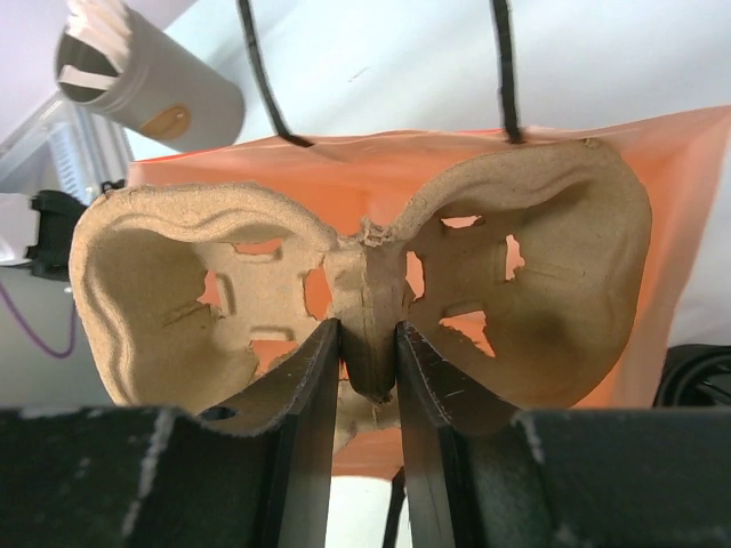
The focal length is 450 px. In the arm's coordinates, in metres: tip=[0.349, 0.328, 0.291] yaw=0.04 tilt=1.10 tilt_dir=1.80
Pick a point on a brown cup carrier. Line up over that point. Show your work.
Brown cup carrier: at (569, 199)
Going straight down, the gripper lands at: (367, 327)
Gap right in the picture ~ 0.068 m
Gap up in the picture ~ 0.046 m
Picture right, in the arm's axes = (cos(yaw), sin(yaw)) = (cos(0.04), sin(0.04)) = (0.999, 0.040)
Picture up, in the arm's axes = (-sin(yaw), cos(yaw)) = (-0.040, 0.999)
Move = gap right * picture right + gap up * picture up = 0.068 * (0.999, 0.040) + 0.046 * (-0.040, 0.999) = (0.066, 0.049) m
New position = tip + move = (0.349, 0.328) + (0.066, 0.049) = (0.415, 0.377) m
Distance to move = sqrt(0.066**2 + 0.049**2) = 0.082 m
Lined up before moving (within 0.02 m)? 0.082 >= 0.02, so no
